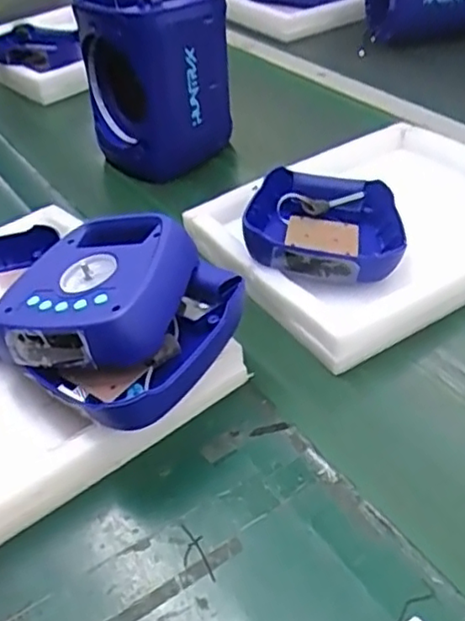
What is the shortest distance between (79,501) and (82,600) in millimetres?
85

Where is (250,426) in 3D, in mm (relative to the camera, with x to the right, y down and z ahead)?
(15, 98, 544)

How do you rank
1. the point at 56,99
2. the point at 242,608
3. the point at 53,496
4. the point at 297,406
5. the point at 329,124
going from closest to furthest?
the point at 242,608 → the point at 53,496 → the point at 297,406 → the point at 56,99 → the point at 329,124

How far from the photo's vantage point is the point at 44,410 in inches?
21.72

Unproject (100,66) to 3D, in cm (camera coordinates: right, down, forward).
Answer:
(-18.0, -33.2, 89.8)

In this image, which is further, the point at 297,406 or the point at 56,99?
the point at 56,99

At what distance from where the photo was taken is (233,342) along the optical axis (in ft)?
1.828

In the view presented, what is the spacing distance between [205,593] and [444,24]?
1235 millimetres

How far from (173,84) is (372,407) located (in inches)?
20.19

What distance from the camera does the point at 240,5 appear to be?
1.561m

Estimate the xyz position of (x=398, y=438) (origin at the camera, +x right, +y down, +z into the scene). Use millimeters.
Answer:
(140, 108, 537)

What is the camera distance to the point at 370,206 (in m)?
0.750

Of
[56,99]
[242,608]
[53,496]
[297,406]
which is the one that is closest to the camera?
[242,608]

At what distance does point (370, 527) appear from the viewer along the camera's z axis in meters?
0.467

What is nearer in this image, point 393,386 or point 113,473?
point 113,473

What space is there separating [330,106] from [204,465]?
3.212 ft

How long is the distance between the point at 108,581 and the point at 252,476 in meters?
0.133

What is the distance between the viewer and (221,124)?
95.1 centimetres

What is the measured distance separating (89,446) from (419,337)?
336 millimetres

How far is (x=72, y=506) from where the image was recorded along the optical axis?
1.653 feet

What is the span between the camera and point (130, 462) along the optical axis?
526 mm

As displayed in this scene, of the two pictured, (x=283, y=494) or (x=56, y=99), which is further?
(x=56, y=99)

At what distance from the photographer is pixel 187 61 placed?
0.839 m
